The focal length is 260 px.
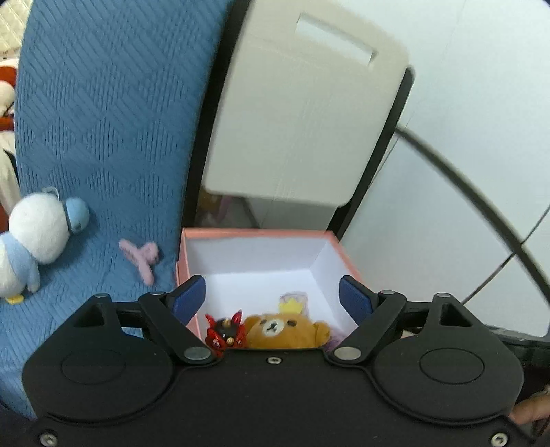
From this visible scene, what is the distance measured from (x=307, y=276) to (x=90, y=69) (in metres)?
0.594

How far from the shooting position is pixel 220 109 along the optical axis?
33.7 cm

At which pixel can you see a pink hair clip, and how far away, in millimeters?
(141, 256), 445 millimeters

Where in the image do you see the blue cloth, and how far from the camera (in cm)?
(103, 120), 33.1 cm

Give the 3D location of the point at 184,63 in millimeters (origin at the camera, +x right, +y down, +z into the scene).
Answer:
(-134, -228, 310)

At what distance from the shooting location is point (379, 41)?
32.2 cm

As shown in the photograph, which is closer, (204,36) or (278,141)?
(204,36)

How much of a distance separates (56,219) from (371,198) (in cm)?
64.4

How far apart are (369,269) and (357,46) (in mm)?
450

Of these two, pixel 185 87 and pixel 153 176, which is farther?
pixel 153 176

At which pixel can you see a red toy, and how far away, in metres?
(225, 331), 0.318 metres

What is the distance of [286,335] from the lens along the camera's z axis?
34.3 centimetres

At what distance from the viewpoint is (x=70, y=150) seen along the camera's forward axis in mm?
338

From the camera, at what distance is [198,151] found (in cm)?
36.6

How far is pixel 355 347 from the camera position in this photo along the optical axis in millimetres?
64

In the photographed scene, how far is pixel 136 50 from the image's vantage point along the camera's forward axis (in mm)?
280

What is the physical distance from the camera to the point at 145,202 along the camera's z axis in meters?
0.433

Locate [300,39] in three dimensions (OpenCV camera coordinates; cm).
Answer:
(3.2, -25.3, 30.0)

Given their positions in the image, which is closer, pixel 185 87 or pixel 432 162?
pixel 185 87

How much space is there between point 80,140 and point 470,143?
0.668 metres

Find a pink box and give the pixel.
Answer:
(254, 234)

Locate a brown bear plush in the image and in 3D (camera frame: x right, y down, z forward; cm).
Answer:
[285, 330], at (1.1, 15.3, 34.8)
